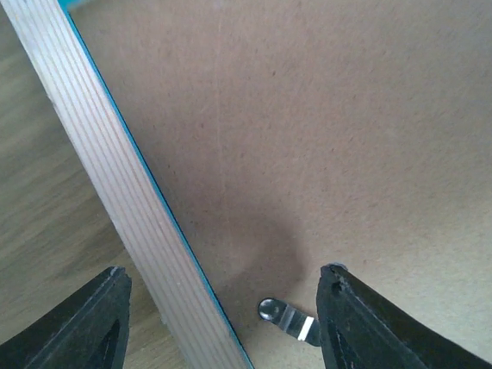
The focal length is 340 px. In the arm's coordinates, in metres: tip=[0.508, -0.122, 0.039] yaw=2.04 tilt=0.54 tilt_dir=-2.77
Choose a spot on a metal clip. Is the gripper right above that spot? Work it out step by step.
Metal clip: at (286, 317)
Spot straight below the gripper: (220, 271)
Error right in the picture ≈ 0.022 m
Error up in the picture ≈ -0.014 m
Picture right, in the arm's axes = (cos(yaw), sin(yaw)) = (cos(2.04), sin(2.04)) = (-0.452, 0.892)
Picture up, in the arm's axes = (-sin(yaw), cos(yaw)) = (-0.892, -0.452)
Move = error right * picture right + error up * picture up = 0.022 * (-0.452, 0.892) + (-0.014) * (-0.892, -0.452) = (0.003, 0.026) m
Target = tip + move = (0.508, -0.122) + (0.003, 0.026) = (0.511, -0.096) m
Distance to move = sqrt(0.003^2 + 0.026^2) = 0.026 m
Lined up (within 0.02 m)? 0.026 >= 0.02, so no
